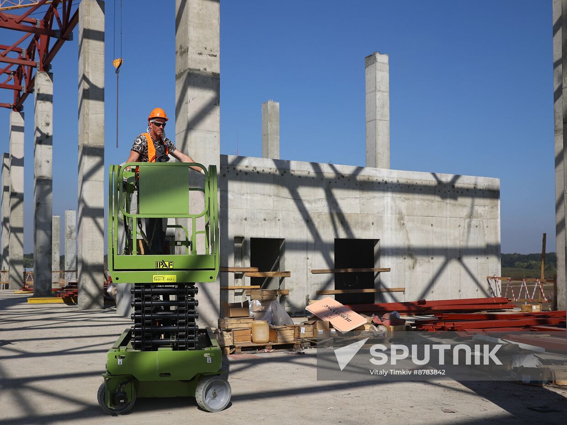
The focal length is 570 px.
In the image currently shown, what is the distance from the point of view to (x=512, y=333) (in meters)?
10.6

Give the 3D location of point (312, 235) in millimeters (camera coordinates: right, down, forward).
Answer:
(916, 723, 17658)

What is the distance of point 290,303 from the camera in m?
17.1

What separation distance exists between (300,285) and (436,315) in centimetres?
493

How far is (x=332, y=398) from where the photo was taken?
6.74 meters

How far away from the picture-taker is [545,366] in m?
7.70

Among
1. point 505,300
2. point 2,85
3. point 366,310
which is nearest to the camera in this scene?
point 366,310

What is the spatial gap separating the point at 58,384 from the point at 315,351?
4.59m

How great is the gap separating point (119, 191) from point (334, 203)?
1215 centimetres

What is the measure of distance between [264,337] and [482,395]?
14.6 ft

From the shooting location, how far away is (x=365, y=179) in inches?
734

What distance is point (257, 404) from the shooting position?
6.46 metres

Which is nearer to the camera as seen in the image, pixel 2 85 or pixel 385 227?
pixel 385 227

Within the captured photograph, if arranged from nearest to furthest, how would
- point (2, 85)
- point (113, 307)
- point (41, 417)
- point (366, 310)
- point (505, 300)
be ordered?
point (41, 417) → point (366, 310) → point (505, 300) → point (113, 307) → point (2, 85)

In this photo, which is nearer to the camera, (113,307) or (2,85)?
(113,307)

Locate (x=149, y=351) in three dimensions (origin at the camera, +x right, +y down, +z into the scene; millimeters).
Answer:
(-1468, 1522, 6247)

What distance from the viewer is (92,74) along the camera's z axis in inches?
783

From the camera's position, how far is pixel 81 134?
19.9m

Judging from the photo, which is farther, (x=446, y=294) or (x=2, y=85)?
(x=2, y=85)

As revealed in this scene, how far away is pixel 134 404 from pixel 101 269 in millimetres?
13857

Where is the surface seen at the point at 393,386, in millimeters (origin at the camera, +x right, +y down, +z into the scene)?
(1447, 2283, 7443)

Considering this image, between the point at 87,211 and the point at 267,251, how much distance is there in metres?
6.77

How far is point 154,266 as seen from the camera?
20.5 feet
